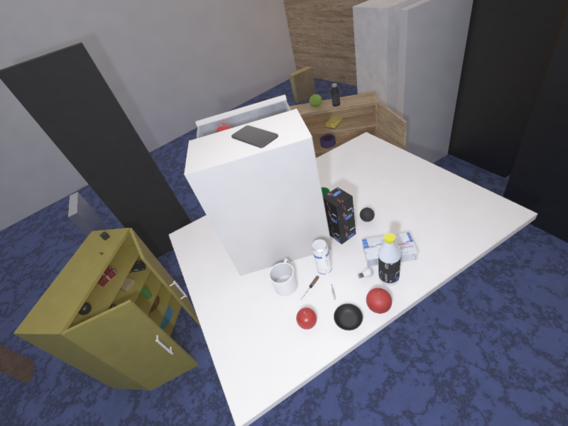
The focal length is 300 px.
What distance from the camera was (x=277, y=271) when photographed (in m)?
1.045

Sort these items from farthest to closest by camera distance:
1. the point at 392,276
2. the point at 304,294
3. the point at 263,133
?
the point at 304,294 > the point at 392,276 > the point at 263,133

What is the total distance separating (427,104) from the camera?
2066 mm

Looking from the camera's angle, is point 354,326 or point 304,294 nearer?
point 354,326

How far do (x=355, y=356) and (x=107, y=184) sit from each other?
1.797 metres

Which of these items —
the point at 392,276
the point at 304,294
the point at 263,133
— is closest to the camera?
the point at 263,133

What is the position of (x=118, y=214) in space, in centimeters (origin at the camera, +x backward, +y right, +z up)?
(-205.2, -113.4, -0.7)

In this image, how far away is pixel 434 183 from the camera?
1.246m

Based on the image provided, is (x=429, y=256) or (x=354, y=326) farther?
(x=429, y=256)

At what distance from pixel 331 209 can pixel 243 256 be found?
13.86 inches

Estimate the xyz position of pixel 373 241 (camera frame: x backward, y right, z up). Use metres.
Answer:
(-1.048, 0.315, -0.101)

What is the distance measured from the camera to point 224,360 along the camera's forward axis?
90.1cm

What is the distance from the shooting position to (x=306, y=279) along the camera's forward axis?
41.12 inches

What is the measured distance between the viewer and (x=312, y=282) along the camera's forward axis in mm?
1014

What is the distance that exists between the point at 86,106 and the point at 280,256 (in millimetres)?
1429

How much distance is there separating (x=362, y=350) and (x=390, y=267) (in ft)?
2.801

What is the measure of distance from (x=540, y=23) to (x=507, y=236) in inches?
53.81

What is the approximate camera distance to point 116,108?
67.91 inches

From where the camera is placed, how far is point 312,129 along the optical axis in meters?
2.097

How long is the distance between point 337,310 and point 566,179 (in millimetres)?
1533

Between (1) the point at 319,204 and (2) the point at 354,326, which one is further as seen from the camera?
(1) the point at 319,204

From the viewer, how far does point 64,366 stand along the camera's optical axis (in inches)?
73.41

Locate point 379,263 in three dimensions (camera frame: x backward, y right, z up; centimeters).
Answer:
(-91.7, 29.3, -15.6)
